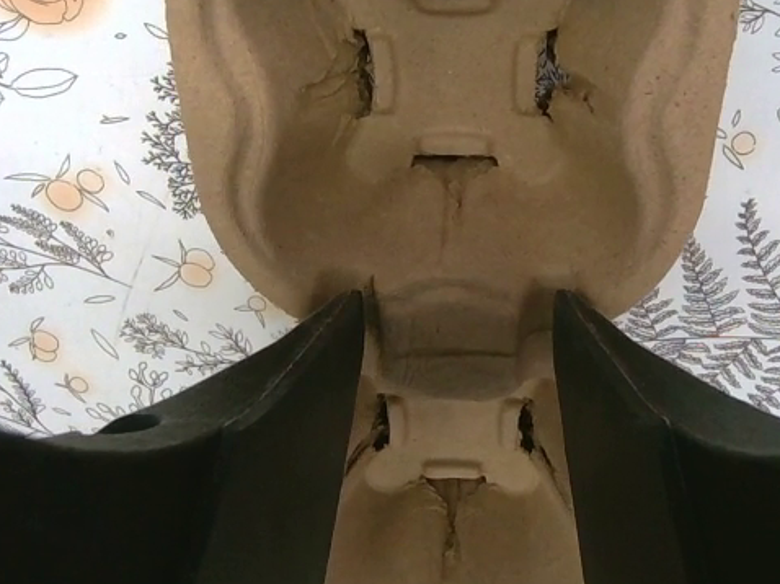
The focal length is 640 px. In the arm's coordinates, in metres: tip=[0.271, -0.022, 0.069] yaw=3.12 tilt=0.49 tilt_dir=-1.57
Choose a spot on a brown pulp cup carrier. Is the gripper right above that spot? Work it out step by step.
Brown pulp cup carrier: pixel (452, 38)
Spot straight below the gripper: (456, 302)
Offset right in the image ~ -0.001 m
Offset up in the image ~ 0.057 m
Image right, in the arm's axes = (cos(yaw), sin(yaw)) = (cos(3.12), sin(3.12)) = (-1.000, 0.022)
Image up, in the arm's axes = (-sin(yaw), cos(yaw)) = (-0.022, -1.000)
Move = offset right * image right + offset up * image up = -0.001 * (-1.000, 0.022) + 0.057 * (-0.022, -1.000) = (0.000, -0.057) m
Goal = tip + move = (0.271, -0.022) + (0.000, -0.057) = (0.271, -0.079) m
Length of the move = sqrt(0.000**2 + (-0.057)**2) = 0.057 m
Lined up (within 0.02 m)? 0.057 >= 0.02, so no
